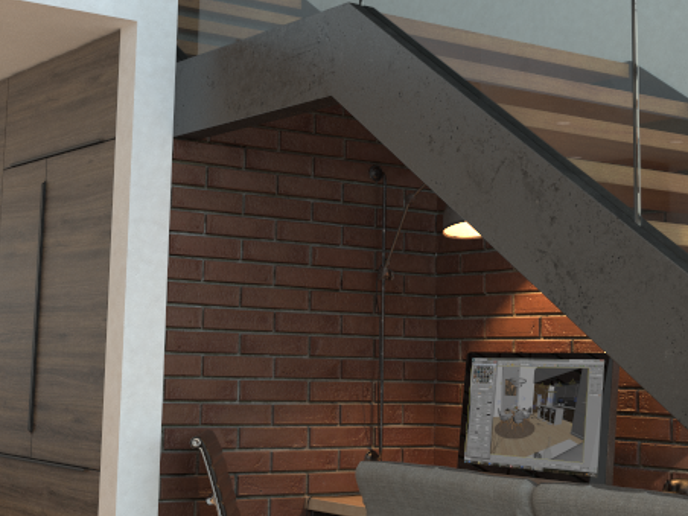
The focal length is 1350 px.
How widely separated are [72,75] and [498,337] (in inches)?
74.4

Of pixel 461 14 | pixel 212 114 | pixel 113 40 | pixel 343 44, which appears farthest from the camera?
pixel 113 40

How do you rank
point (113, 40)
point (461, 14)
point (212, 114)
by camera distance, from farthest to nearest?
point (113, 40) → point (212, 114) → point (461, 14)

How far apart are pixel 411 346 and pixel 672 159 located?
2462 mm

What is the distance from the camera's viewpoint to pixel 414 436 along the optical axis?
529 centimetres

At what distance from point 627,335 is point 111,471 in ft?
7.21

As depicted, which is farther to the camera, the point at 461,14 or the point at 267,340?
the point at 267,340

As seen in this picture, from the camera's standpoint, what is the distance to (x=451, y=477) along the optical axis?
10.4 ft

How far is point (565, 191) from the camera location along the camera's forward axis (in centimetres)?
314

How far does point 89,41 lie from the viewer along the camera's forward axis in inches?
196

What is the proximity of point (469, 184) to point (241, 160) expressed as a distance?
5.35 ft

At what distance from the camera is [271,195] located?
4.97 metres

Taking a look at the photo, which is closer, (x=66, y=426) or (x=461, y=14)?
(x=461, y=14)

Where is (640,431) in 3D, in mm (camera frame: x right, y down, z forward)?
(966, 563, 4500)

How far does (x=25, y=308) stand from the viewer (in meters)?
5.28

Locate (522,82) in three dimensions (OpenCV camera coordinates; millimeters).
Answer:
(444, -435, 3343)

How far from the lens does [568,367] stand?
4.57 meters

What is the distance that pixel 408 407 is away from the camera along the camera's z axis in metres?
5.28

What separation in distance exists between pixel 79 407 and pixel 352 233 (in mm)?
1202

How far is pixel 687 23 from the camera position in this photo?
115 inches

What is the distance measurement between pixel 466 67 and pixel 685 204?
83 cm

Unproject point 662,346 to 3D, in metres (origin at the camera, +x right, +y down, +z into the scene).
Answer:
(0.67, 0.18, 2.88)
